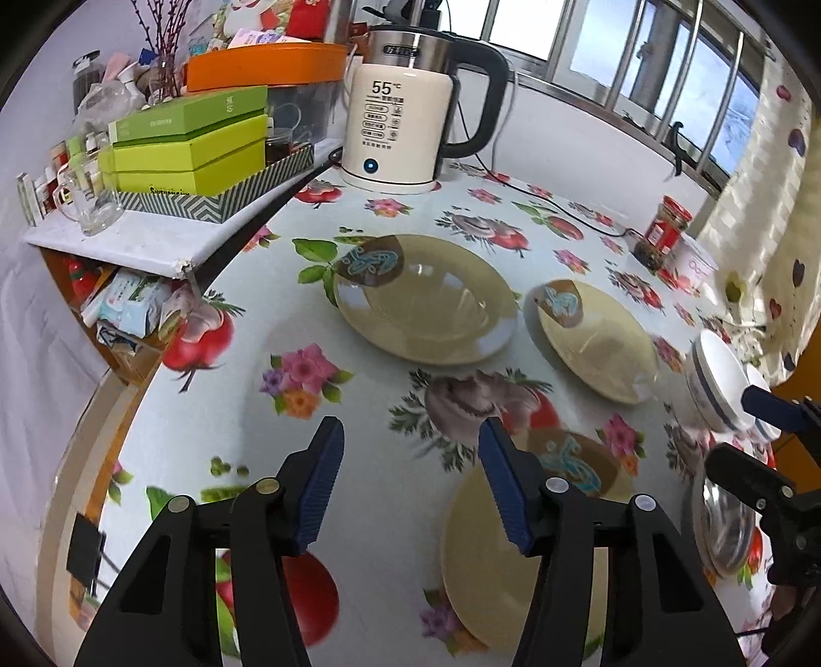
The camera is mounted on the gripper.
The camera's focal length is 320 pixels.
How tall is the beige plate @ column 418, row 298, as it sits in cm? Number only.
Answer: 1.8
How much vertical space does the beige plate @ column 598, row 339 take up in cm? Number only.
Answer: 1.7
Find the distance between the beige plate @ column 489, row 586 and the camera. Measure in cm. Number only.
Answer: 12.9
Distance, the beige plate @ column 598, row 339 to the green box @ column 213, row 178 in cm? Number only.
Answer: 46.7
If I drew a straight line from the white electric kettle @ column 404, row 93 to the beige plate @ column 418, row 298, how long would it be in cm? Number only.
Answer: 26.1
